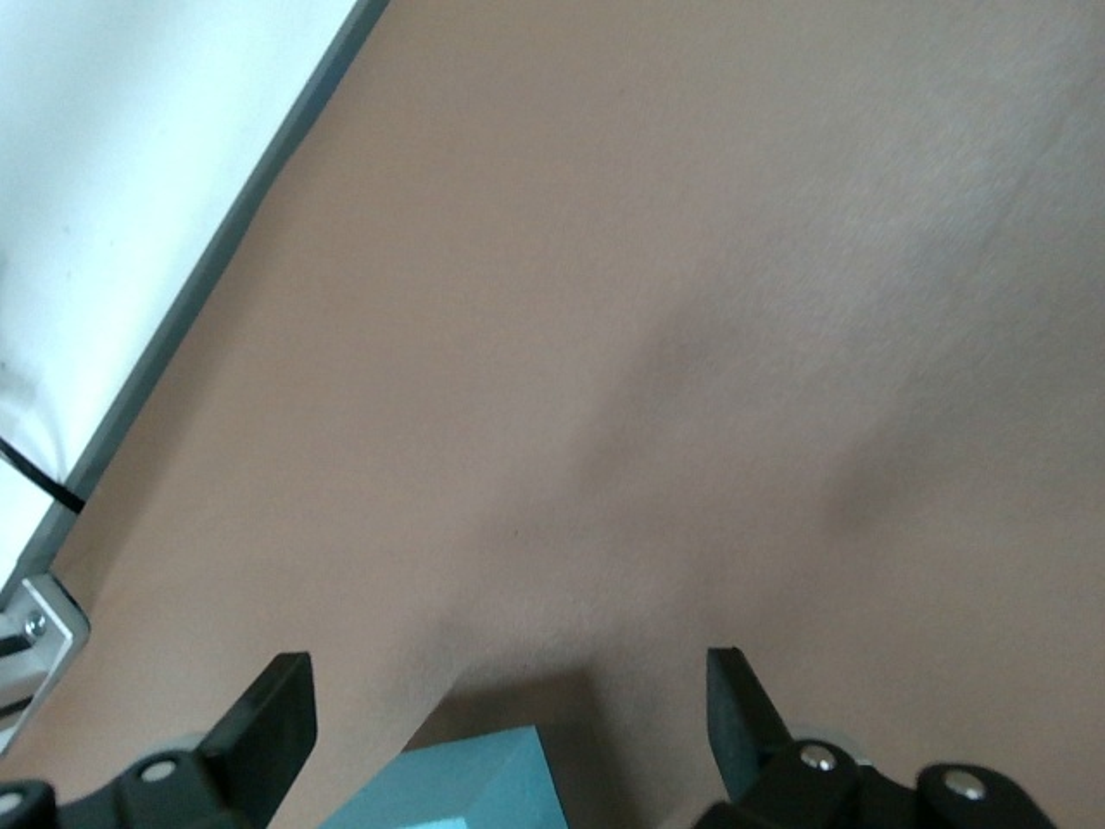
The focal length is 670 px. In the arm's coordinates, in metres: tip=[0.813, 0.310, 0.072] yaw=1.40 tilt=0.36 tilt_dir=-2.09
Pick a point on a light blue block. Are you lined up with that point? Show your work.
Light blue block: at (489, 781)
Going straight down, the gripper lands at: (594, 588)
Offset right in the picture ≈ -0.021 m
Offset up in the picture ≈ -0.049 m
Picture right, in the arm's axes = (cos(yaw), sin(yaw)) = (cos(1.40), sin(1.40)) = (0.170, 0.985)
Picture up, in the arm's axes = (-sin(yaw), cos(yaw)) = (-0.985, 0.170)
Move = offset right × picture right + offset up × picture up = -0.021 × (0.170, 0.985) + (-0.049) × (-0.985, 0.170) = (0.045, -0.029) m
Goal = tip + move = (0.813, 0.310) + (0.045, -0.029) = (0.858, 0.281) m
Length of the move = √(0.045² + (-0.029)²) = 0.054 m
Lined up (within 0.02 m)? 0.054 ≥ 0.02, so no
